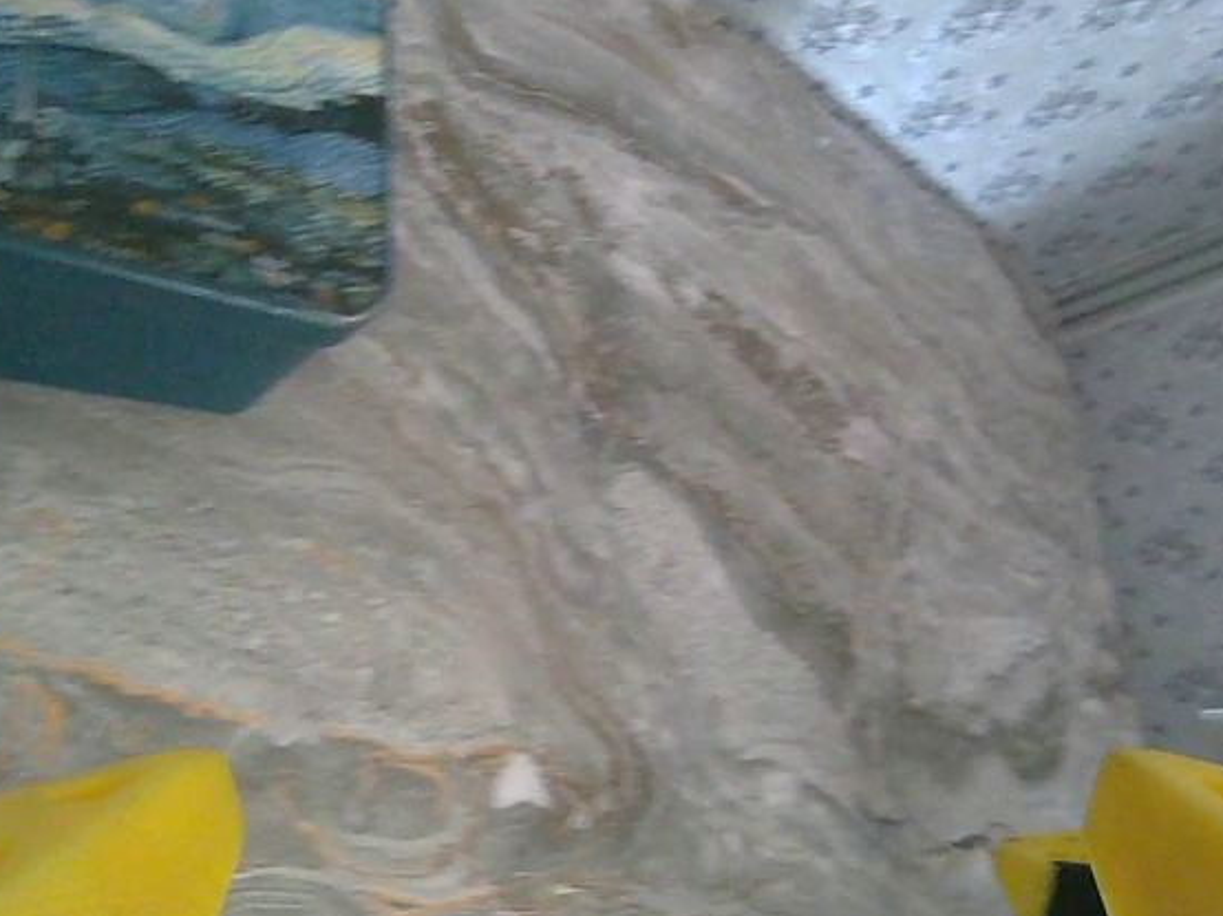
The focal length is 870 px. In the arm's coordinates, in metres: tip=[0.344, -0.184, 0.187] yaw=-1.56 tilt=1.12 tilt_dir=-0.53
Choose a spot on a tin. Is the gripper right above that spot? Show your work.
Tin: at (164, 142)
Where the gripper would land: (130, 825)
Gap right in the picture ≈ -0.046 m (as if seen from straight overhead; perspective puts the point's pixel right of the landing spot)
Gap up in the picture ≈ 0.124 m
Picture right, in the arm's axes = (cos(yaw), sin(yaw)) = (cos(-1.56), sin(-1.56)) = (0.011, -1.000)
Picture up, in the arm's axes = (-sin(yaw), cos(yaw)) = (1.000, 0.011)
Move = gap right · picture right + gap up · picture up = -0.046 · (0.011, -1.000) + 0.124 · (1.000, 0.011) = (0.123, 0.047) m
Target = tip + move = (0.344, -0.184) + (0.123, 0.047) = (0.467, -0.137) m
Distance to move = √(0.123² + 0.047²) = 0.132 m
Lined up (within 0.02 m)? 0.132 ≥ 0.02, so no
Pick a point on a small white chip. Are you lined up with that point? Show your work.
Small white chip: at (517, 778)
Where the gripper would land: (130, 825)
Gap right in the picture ≈ 0.111 m
Gap up in the picture ≈ 0.017 m
Picture right, in the arm's axes = (cos(yaw), sin(yaw)) = (cos(-1.56), sin(-1.56)) = (0.011, -1.000)
Picture up, in the arm's axes = (-sin(yaw), cos(yaw)) = (1.000, 0.011)
Move = gap right · picture right + gap up · picture up = 0.111 · (0.011, -1.000) + 0.017 · (1.000, 0.011) = (0.018, -0.111) m
Target = tip + move = (0.344, -0.184) + (0.018, -0.111) = (0.362, -0.295) m
Distance to move = √(0.018² + (-0.111)²) = 0.112 m
Lined up (within 0.02 m)? 0.112 ≥ 0.02, so no
